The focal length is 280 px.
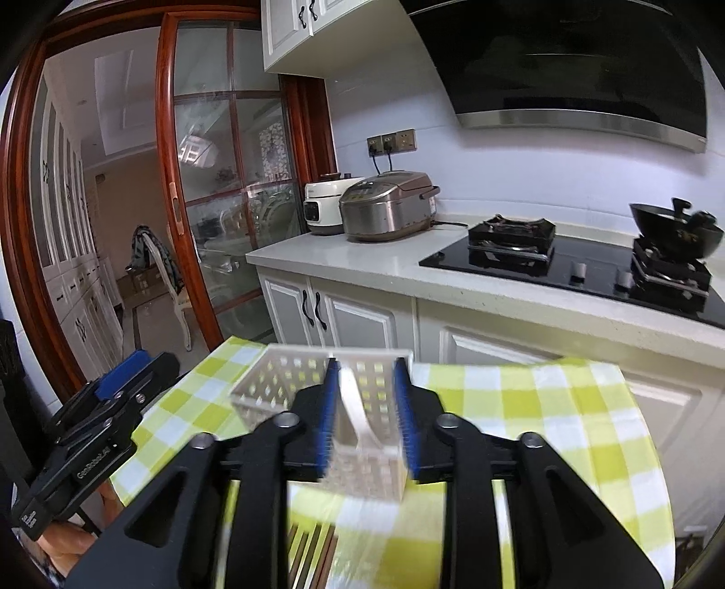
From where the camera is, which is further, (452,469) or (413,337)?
(413,337)

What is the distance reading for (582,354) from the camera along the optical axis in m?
0.364

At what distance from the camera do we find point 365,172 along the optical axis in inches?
48.73

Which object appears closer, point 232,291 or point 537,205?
point 537,205

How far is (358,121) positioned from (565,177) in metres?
0.931

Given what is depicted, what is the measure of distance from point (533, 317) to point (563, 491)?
42.4 cm

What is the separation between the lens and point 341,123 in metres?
1.198

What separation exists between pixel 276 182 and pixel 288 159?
146 millimetres

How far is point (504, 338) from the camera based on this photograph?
1.563ft

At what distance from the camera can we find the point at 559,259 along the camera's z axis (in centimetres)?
53.0

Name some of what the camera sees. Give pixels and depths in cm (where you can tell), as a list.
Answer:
- blurred white strip [354,408]
- basket [281,381]: 27.9 cm

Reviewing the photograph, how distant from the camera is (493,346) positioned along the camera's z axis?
0.506 m

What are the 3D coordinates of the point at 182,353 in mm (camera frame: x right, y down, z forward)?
(-1537, 455, 1979)

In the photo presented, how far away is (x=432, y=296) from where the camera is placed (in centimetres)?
52.6

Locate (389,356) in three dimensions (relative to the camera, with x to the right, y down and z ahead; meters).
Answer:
(0.022, 0.050, 0.243)

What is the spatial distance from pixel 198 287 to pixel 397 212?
0.851 metres

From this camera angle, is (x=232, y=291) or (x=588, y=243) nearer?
(x=588, y=243)

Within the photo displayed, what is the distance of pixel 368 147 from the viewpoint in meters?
1.162
